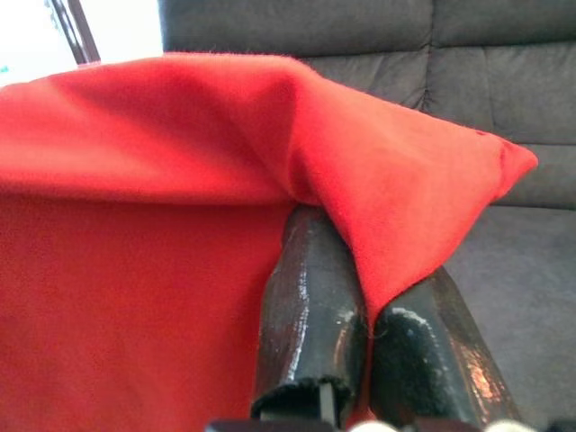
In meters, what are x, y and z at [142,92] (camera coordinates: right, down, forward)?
(-0.033, -0.027, 0.084)

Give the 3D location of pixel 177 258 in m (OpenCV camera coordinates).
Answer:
(-0.032, 0.014, 0.105)

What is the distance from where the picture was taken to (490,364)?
0.05 meters

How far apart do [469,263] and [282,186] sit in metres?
0.59

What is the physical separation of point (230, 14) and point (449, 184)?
2.911 ft

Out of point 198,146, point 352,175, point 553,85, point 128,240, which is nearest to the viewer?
point 352,175

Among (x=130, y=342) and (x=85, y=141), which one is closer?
(x=85, y=141)

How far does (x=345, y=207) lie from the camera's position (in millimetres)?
62

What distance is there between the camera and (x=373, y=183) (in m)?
0.06

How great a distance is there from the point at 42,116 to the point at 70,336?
0.255 feet

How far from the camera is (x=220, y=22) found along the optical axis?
32.98 inches

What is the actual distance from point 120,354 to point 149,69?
0.10 metres

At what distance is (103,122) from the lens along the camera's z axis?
0.301 feet

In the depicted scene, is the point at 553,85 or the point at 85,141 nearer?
the point at 85,141

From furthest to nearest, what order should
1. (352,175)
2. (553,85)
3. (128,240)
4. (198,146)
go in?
(553,85)
(128,240)
(198,146)
(352,175)

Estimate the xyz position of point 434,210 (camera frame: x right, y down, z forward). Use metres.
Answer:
(0.025, 0.000, 0.062)

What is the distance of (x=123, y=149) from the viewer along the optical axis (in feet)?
0.30

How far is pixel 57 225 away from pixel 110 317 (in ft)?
0.11

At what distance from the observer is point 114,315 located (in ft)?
0.39

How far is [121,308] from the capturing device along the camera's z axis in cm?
11.8

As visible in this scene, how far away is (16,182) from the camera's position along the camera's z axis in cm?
9.4

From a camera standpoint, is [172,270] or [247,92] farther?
[172,270]

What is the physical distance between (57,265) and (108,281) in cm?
1.9
